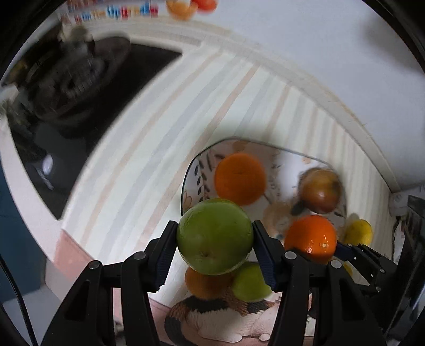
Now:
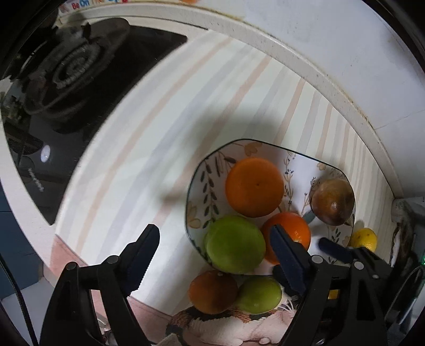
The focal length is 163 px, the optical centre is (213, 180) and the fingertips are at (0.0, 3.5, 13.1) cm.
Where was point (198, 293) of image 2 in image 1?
[193, 278]
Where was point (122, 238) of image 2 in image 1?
[125, 230]
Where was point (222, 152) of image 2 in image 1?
[213, 150]
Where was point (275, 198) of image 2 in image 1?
[260, 187]
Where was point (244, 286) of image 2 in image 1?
[237, 272]
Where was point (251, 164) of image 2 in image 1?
[237, 158]
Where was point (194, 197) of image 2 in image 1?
[188, 188]
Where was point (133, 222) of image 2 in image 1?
[135, 214]
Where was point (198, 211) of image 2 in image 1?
[193, 201]
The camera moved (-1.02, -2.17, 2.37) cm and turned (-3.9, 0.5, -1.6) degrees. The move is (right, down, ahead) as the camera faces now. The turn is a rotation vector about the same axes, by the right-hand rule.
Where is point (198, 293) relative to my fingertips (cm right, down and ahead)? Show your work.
In image 1: (193, 278)
Lens distortion: too large to triangulate
Depth by eye ~ 13.5 cm
Right of the camera ~ -1.5 cm
Down from the camera ~ 11.3 cm
From the fingertips = (right, down, depth) - fingertips = (-1.5, 11.3, 13.5) - (0.0, 3.5, 13.1) = (-1.5, 7.8, 0.4) cm
Would the fingertips close on that exact spot? no
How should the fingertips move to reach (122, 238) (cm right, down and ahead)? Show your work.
In image 1: (125, 230)
Lens distortion: too large to triangulate
Depth by eye ~ 16.8 cm
Right of the camera ~ -11.1 cm
Down from the camera ~ 7.1 cm
From the fingertips = (right, down, depth) - fingertips = (-11.1, 7.1, 16.8) - (0.0, 3.5, 13.1) = (-11.1, 3.6, 3.7) cm
Would the fingertips close on that exact spot? no
